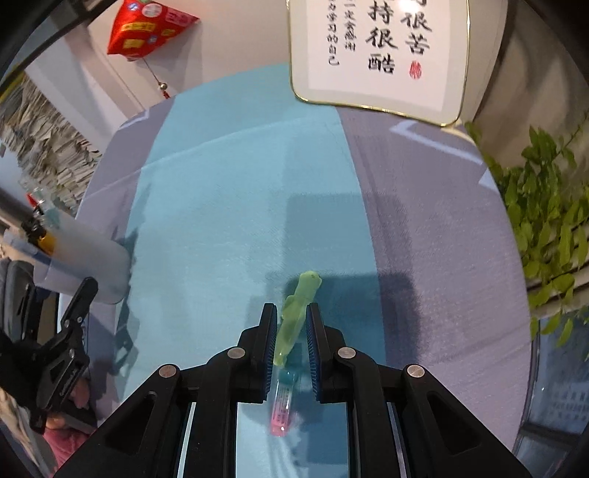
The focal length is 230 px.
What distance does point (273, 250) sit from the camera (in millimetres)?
171

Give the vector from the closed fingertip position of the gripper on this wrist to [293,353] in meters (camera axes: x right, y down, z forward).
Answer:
(-0.001, 0.033, 0.014)

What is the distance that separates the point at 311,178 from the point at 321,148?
3.6 cm

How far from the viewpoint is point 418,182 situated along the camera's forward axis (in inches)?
6.62

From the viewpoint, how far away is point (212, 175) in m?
0.207

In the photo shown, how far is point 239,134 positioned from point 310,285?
0.590 ft

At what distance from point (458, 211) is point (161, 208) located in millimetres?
284

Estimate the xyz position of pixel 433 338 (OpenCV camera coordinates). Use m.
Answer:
(0.098, 0.060, 0.128)

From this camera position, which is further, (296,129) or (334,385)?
(296,129)

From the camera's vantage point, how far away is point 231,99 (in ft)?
0.834

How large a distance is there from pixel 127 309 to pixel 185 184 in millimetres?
143

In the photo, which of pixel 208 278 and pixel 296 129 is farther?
pixel 296 129

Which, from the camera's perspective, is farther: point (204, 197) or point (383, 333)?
point (204, 197)

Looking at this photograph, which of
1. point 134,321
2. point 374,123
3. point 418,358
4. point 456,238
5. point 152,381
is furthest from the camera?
point 374,123

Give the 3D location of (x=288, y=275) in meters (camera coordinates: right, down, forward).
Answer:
(-0.003, 0.017, 0.162)

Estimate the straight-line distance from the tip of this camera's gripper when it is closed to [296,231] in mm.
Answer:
67

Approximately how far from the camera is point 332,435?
117mm

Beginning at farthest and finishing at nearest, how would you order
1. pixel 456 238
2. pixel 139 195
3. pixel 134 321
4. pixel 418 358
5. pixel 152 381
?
pixel 139 195 → pixel 134 321 → pixel 456 238 → pixel 418 358 → pixel 152 381

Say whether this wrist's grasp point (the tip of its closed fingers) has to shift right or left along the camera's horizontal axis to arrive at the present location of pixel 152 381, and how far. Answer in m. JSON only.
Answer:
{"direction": "left", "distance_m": 0.048}

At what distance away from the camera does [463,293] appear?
133 millimetres

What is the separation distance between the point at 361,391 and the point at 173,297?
16.8 cm

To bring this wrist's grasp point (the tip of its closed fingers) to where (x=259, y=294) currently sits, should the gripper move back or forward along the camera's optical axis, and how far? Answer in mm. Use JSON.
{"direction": "forward", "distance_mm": 32}

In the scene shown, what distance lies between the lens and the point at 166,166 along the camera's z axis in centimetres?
22.8

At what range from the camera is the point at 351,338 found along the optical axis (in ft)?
0.458

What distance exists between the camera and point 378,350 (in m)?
0.133

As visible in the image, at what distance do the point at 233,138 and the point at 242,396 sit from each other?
238 mm

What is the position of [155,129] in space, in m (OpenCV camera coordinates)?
(-0.216, -0.191, 0.271)
